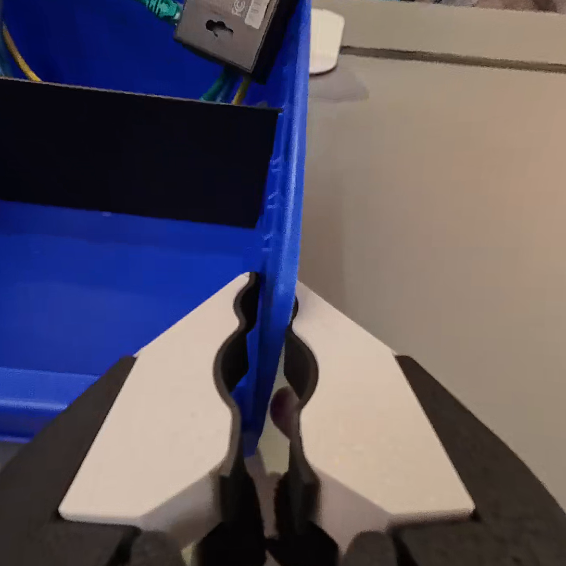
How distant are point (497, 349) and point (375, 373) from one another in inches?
6.20

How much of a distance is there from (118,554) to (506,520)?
5.7 centimetres

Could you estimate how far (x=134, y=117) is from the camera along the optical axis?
0.682ft

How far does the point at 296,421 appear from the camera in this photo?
0.077 metres

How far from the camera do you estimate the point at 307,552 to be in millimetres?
149

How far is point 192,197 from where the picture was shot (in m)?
0.243

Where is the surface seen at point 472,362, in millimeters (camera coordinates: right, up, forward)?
(95, -42, 211)

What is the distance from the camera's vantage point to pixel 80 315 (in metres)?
0.203

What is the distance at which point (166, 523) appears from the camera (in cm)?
6.1

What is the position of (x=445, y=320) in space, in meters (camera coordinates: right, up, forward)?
(0.088, -0.023, 0.228)

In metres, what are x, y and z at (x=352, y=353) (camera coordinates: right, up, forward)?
(0.016, -0.017, 0.095)

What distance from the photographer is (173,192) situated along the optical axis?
240mm

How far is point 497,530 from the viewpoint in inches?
2.32

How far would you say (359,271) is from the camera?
250mm
